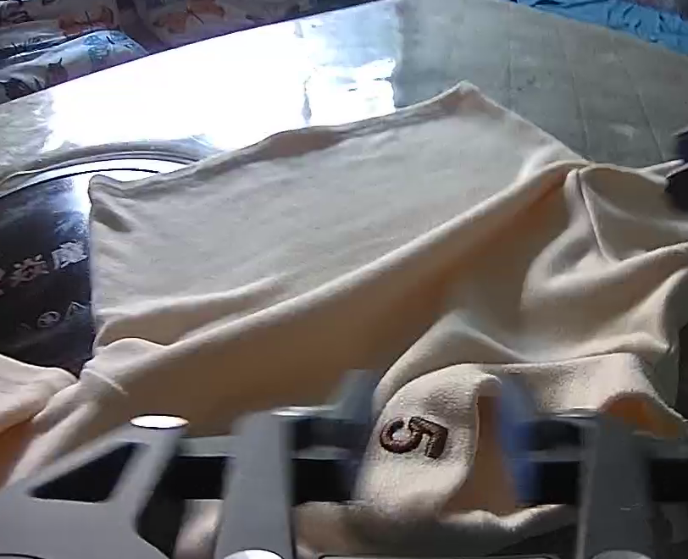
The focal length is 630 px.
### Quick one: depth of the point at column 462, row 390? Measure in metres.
0.174 m

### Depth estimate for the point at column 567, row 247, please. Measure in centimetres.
27.5 cm

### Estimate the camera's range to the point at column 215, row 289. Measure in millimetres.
297 mm

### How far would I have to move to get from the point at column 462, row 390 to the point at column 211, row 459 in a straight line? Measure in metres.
0.095 m

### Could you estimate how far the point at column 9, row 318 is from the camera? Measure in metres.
0.302 m

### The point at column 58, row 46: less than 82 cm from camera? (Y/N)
N

